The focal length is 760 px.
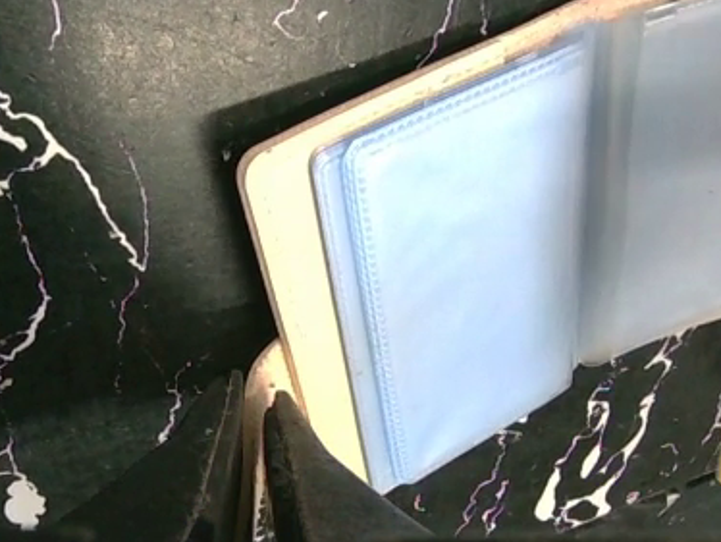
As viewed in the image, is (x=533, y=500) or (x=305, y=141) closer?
(x=305, y=141)

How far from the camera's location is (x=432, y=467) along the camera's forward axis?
196 millimetres

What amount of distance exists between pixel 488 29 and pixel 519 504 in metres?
0.161

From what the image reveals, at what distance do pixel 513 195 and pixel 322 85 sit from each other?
51 mm

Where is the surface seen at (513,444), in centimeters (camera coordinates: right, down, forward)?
(4.5, 5.2, 23.2)

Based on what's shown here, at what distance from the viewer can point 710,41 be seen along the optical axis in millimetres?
172

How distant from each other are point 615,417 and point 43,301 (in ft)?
0.623

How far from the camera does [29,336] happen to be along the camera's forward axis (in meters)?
0.134

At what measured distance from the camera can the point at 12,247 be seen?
0.408ft

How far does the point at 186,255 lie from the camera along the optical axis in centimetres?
14.3

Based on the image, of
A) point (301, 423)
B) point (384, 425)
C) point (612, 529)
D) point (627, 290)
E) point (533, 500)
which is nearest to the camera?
point (301, 423)

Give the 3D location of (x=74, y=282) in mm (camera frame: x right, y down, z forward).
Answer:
(-52, 2, 133)

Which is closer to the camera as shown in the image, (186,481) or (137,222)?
(186,481)

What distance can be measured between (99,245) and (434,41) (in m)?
0.073

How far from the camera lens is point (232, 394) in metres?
0.139

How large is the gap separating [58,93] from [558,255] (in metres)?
0.119

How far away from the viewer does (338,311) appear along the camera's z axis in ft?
0.506

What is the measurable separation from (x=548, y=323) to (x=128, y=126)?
0.116 m

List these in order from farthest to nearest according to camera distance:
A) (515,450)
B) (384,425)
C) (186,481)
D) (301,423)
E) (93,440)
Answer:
(515,450), (384,425), (93,440), (301,423), (186,481)

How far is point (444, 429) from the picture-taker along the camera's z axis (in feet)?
0.623

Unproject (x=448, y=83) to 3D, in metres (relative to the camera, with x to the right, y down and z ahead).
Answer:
(0.016, -0.036, 0.150)

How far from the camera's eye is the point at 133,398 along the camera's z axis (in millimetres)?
153

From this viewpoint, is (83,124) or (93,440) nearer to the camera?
(83,124)
